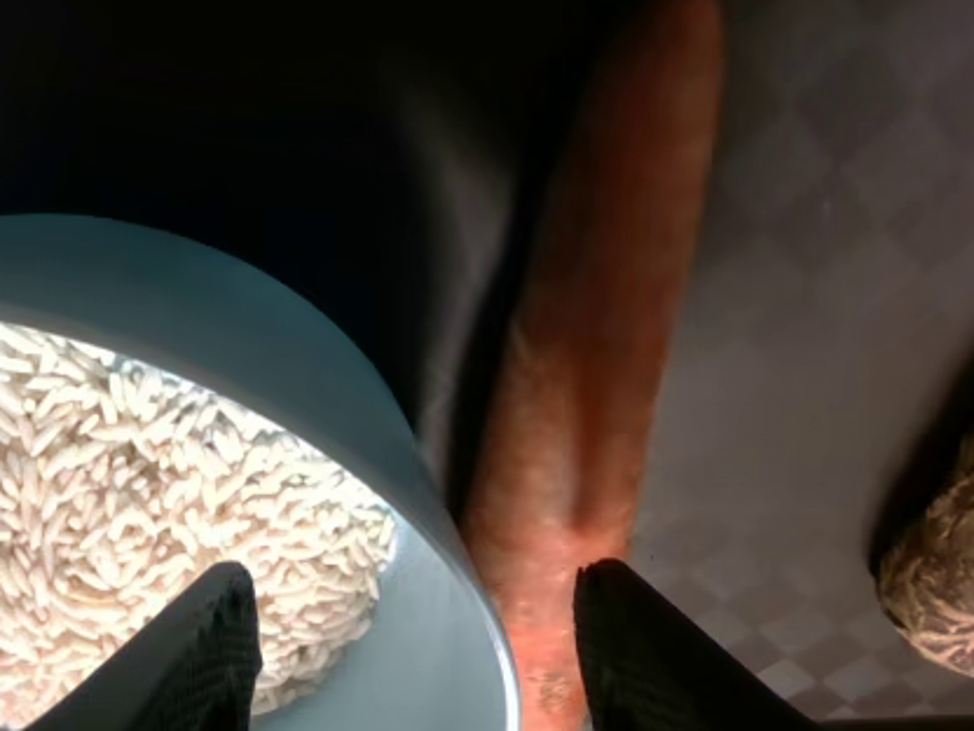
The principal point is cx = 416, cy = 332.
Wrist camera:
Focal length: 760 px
Question: From the gripper's fingertips, what is the position of the orange carrot, in metres? Axes: x right, y down, z forward.
Answer: [0.020, -0.007, 0.014]

Question: What translation, in metres, carries the fingertip point onto the rice? Express it along the camera axes: x right, y down, z forward.
Answer: [-0.057, -0.011, 0.017]

